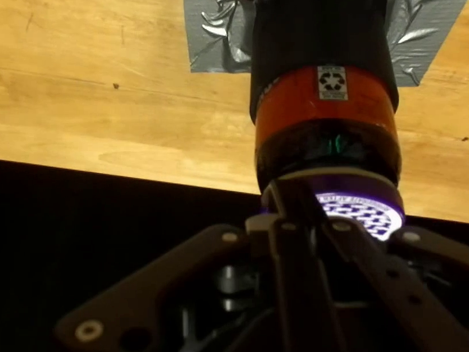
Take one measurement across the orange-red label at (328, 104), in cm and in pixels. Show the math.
Real span ≈ 6.2 cm
Edges: (258, 109), (389, 100)
Span in pixels = √((389 - 258)² + (109 - 100)²) = 131 px
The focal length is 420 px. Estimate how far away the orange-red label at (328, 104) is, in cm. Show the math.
Depth = focal length · real span / span in pixels = 420 · 6.2 / 131 = 19.9 cm
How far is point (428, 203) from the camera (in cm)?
45.3
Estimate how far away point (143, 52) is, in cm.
29.7
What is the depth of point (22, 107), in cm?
36.1
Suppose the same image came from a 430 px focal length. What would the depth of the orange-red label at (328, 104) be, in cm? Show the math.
Depth = focal length · real span / span in pixels = 430 · 6.2 / 131 = 20.4 cm
